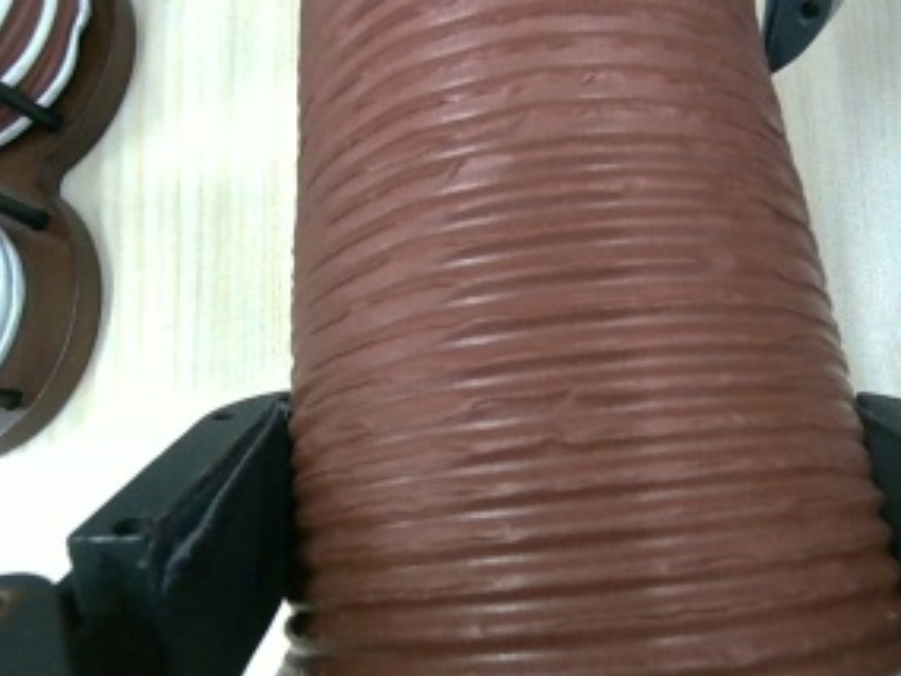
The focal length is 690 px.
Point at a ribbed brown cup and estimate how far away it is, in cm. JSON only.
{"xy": [592, 532], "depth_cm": 6.1}
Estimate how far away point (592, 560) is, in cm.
6.0
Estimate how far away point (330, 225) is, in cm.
8.1
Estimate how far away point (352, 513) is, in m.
0.071
